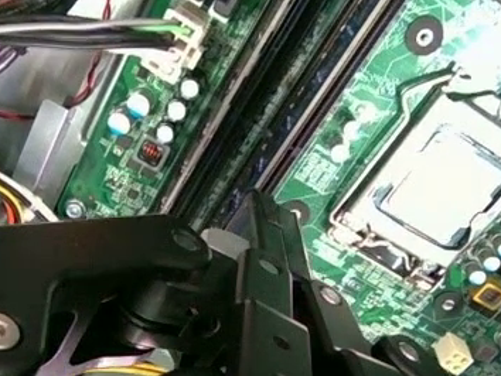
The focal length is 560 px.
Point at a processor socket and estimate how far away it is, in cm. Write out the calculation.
Position in the image: (450, 173)
Endpoints: (379, 248), (497, 120)
Apparent size = sqrt((497 - 379)^2 + (248 - 120)^2) = 174 px
Real size: about 5.9 cm
Distance from the camera = focal length * real size / apparent size = 560 * 5.9 / 174 = 19.0 cm
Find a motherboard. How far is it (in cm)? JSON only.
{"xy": [479, 190], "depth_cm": 19.8}
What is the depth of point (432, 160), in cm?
19.4
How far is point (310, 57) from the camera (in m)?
0.181
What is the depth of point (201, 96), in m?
0.187
